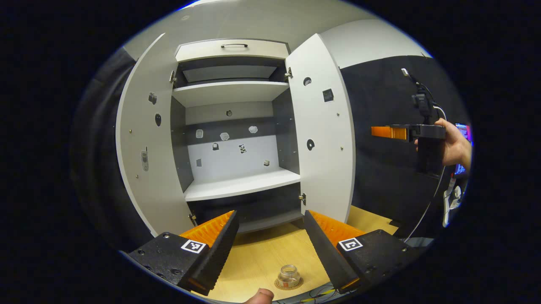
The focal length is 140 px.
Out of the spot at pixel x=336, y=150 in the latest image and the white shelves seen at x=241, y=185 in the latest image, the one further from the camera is the white shelves seen at x=241, y=185 in the latest image.
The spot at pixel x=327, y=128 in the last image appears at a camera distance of 345 millimeters.
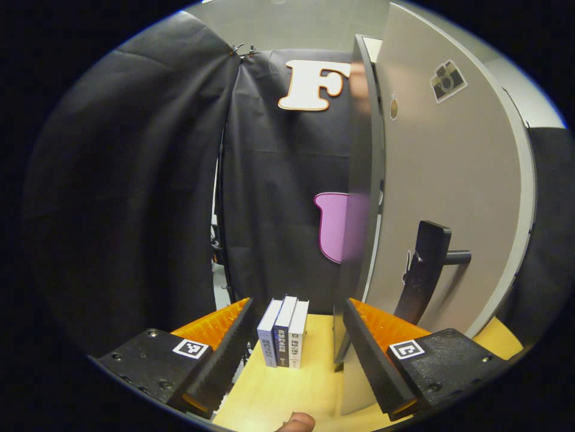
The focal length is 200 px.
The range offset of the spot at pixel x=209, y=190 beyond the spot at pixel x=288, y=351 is 199 millimeters.
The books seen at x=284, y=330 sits 383 millimeters from the camera.
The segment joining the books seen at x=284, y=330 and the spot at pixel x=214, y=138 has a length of 674 millimeters.
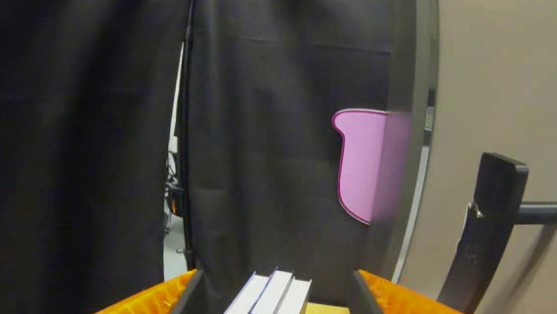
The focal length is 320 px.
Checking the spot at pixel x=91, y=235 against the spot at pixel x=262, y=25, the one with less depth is the spot at pixel x=91, y=235.
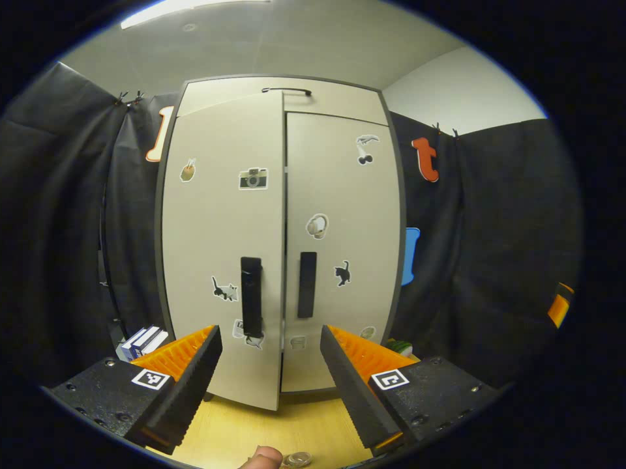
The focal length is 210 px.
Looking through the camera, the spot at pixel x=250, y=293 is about 312 millimeters away.
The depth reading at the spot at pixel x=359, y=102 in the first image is 889 millimeters.
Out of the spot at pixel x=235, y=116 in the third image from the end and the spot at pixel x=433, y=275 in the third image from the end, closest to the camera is the spot at pixel x=433, y=275 in the third image from the end.
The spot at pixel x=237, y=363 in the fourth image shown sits 343 millimeters from the camera.
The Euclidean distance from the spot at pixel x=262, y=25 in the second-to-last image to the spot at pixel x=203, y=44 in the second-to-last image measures 137 millimeters.
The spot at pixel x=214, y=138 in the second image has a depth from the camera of 565 millimeters.
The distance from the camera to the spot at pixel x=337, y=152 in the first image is 321 millimeters.
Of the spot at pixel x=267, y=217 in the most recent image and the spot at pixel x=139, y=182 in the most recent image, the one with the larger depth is the spot at pixel x=139, y=182 in the most recent image.
